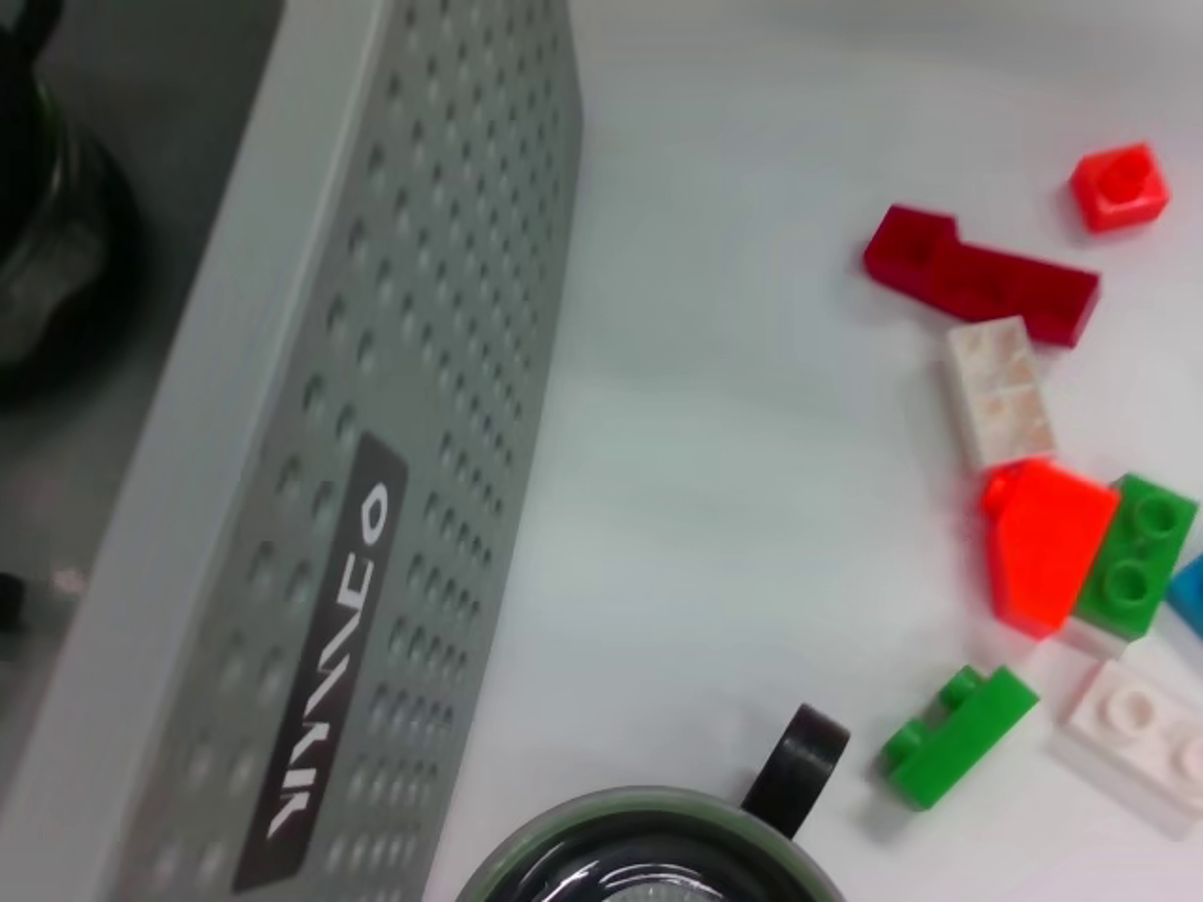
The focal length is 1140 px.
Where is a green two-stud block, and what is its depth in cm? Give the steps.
Pixel: (929, 756)
Opposite edges: (896, 788), (1011, 673)
Span in the image = sqrt((1011 - 896)^2 + (788 - 673)^2) = 163 px
Actual span: about 3.2 cm
Distance = focal length * actual span / span in the image = 1140 * 3.2 / 163 = 22.4 cm
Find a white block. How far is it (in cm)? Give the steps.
Pixel: (991, 361)
Opposite edges: (981, 323), (1014, 460)
Span in the image = sqrt((1014 - 981)^2 + (460 - 323)^2) = 141 px
Actual span: about 3.1 cm
Distance = focal length * actual span / span in the image = 1140 * 3.1 / 141 = 25.1 cm
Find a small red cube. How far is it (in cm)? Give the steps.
Pixel: (1121, 188)
Opposite edges: (1110, 150), (1129, 225)
Span in the image = sqrt((1129 - 1110)^2 + (225 - 150)^2) = 77 px
Actual span: about 1.7 cm
Distance = focal length * actual span / span in the image = 1140 * 1.7 / 77 = 25.2 cm
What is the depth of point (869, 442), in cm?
25.6
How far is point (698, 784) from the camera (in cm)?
23.6
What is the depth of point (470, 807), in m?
0.239
